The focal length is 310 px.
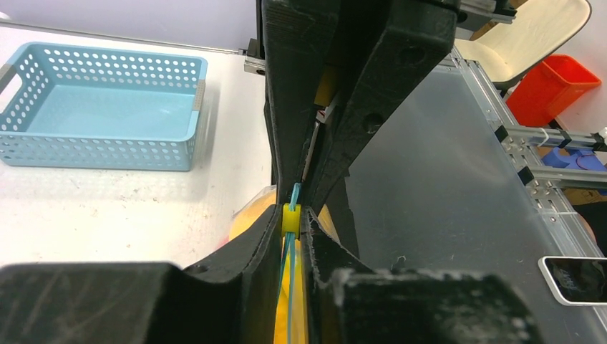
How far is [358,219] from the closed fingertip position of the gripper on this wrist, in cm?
37.5

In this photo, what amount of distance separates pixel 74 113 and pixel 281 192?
0.564m

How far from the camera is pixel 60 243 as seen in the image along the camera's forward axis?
41.0 centimetres

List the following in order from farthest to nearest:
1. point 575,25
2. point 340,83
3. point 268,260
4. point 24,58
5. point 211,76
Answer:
point 575,25 → point 211,76 → point 24,58 → point 340,83 → point 268,260

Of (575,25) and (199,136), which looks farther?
(575,25)

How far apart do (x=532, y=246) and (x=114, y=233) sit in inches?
26.63

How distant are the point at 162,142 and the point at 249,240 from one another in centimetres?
39.5

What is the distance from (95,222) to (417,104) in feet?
2.215

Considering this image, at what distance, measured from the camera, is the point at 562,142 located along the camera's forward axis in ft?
2.282

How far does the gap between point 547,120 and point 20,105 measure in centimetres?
275.7

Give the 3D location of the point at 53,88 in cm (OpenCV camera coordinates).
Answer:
(-45.6, -16.0, 56.2)

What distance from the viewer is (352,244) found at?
476 millimetres

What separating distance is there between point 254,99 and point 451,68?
0.574m

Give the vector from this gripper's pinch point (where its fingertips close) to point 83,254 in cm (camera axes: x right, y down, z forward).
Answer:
(-28.4, 8.7, 25.6)

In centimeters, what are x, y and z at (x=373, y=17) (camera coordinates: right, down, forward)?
(2.3, -5.1, 10.0)

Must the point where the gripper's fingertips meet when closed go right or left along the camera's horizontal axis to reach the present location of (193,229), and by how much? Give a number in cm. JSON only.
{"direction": "left", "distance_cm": 15.3}

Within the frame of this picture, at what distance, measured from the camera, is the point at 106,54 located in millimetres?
538

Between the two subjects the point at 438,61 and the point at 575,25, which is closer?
the point at 438,61

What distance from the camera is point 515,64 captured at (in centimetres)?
165.5

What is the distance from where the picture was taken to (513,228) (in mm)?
553

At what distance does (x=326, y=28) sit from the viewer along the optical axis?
3.62 inches

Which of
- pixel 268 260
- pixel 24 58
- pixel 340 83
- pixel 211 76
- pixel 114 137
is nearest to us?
pixel 268 260

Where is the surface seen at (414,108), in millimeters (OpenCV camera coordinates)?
(262, -156, 714)

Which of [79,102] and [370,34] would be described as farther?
[79,102]

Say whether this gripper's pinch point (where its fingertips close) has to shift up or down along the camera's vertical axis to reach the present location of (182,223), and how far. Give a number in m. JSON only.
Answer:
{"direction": "down", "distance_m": 0.053}

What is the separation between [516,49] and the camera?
1648 millimetres

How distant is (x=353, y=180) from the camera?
55.6 centimetres
